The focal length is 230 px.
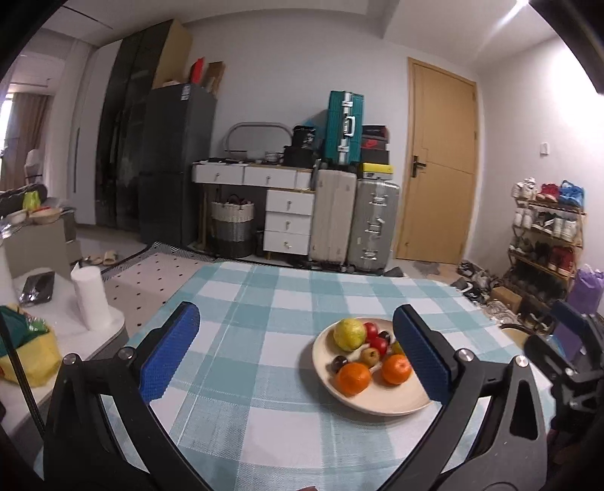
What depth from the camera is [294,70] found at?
211.8cm

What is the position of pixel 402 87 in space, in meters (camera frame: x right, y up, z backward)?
(1.219, 1.707, -2.052)

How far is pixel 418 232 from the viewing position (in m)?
2.435

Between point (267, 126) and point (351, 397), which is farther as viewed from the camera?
point (267, 126)

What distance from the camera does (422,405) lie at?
0.674 ft

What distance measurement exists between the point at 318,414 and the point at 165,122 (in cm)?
252.9

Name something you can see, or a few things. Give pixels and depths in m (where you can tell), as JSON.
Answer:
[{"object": "cream plate", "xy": [380, 400], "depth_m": 0.235}, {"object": "white side table", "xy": [75, 332]}, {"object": "shoe rack", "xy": [543, 237]}, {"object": "paper roll", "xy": [90, 299]}]

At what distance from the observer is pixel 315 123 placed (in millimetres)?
2246

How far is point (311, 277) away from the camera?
0.646 m

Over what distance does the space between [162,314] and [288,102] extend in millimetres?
2443

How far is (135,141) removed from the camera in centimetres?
206.8

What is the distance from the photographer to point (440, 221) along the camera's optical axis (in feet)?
7.791

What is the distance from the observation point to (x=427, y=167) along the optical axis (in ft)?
7.368

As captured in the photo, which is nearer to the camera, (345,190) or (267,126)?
(345,190)

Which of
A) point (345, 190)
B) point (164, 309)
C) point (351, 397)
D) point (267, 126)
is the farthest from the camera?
point (267, 126)

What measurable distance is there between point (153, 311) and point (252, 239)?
47.44 inches

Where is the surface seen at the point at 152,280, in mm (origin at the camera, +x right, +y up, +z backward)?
(-1062, -318, -1462)

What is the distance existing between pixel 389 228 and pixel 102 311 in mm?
2005
